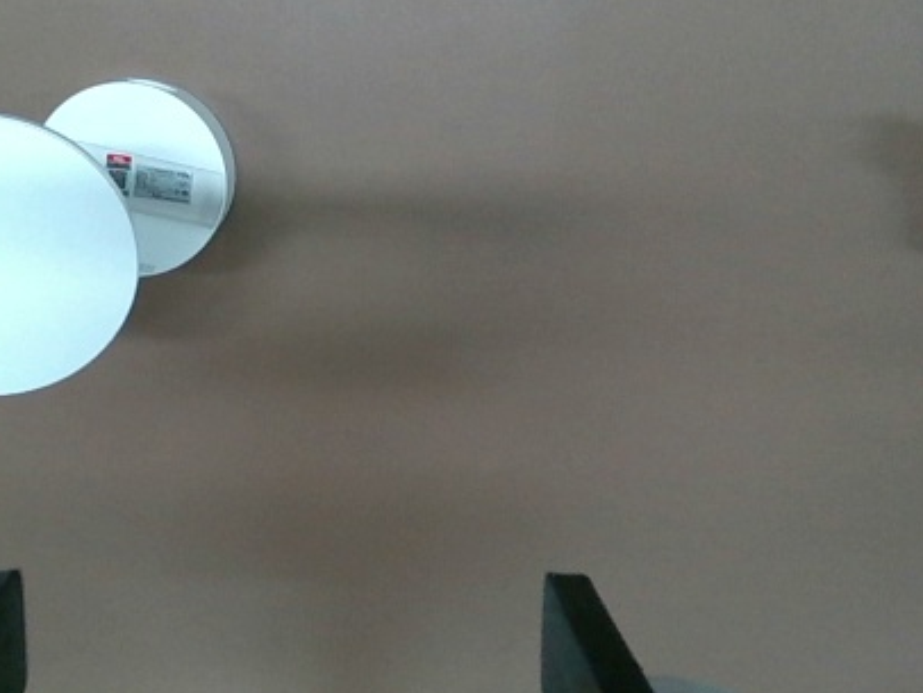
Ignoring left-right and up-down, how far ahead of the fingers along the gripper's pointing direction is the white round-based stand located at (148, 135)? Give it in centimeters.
About 36.3 cm, forward only.
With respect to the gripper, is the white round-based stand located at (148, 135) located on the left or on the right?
Left, as far as I can tell.
